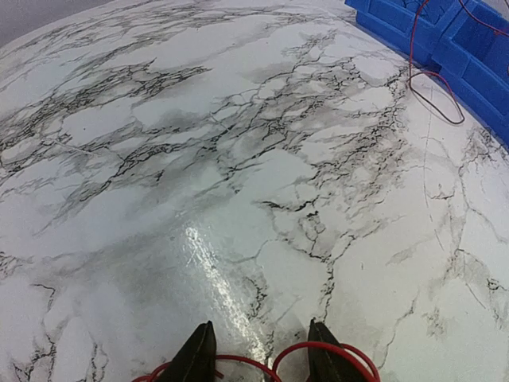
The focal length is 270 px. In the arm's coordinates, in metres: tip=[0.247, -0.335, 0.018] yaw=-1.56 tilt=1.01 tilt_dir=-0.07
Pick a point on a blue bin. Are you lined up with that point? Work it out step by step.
Blue bin: at (390, 19)
Where the gripper would land if lowered straight down: (259, 337)
Error right in the image ≈ 0.163 m
Error up in the image ≈ 0.322 m
Image right, in the arm's axes = (cos(yaw), sin(yaw)) = (cos(-1.56), sin(-1.56)) = (0.011, -1.000)
Image up, in the arm's axes = (-sin(yaw), cos(yaw)) = (1.000, 0.011)
Move = error right × image right + error up × image up = 0.163 × (0.011, -1.000) + 0.322 × (1.000, 0.011) = (0.324, -0.159) m
Goal = tip + move = (0.247, -0.335) + (0.324, -0.159) = (0.571, -0.494) m
Length of the move = √(0.324² + (-0.159)²) = 0.361 m
Lined up (within 0.02 m)? 0.361 ≥ 0.02, so no
